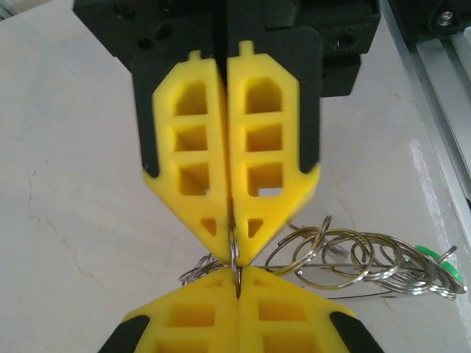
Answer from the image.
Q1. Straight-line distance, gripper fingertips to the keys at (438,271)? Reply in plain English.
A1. Right now, the keys at (438,271) is 6.1 inches from the gripper tips.

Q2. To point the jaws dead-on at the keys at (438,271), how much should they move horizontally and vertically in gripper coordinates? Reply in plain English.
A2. The alignment correction needed for the keys at (438,271) in the end effector's frame is 4.9 inches right and 2.3 inches down.

